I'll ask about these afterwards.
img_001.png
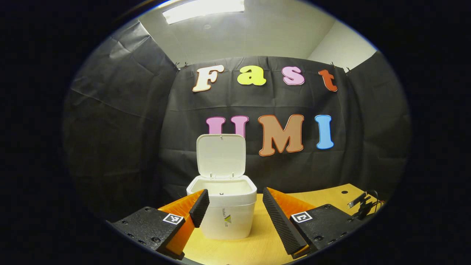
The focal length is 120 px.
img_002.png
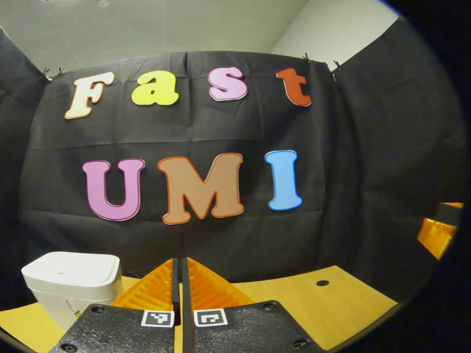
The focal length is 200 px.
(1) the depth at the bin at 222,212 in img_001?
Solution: The distance from the camera to the bin at 222,212 in img_001 comes out to 10.3 inches.
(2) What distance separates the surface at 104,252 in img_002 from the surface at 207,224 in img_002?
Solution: The 3D distance between the surface at 104,252 in img_002 and the surface at 207,224 in img_002 comes to 19.9 inches.
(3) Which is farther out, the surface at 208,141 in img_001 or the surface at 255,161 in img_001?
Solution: Depth comparison of the surface at 208,141 in img_001 and the surface at 255,161 in img_001: the farther is the surface at 255,161 in img_001.
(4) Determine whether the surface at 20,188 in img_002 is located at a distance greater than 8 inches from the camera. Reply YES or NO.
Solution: YES.
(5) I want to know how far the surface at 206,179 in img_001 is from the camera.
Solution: The z-distance from the camera to the surface at 206,179 in img_001 is 16.3 inches.
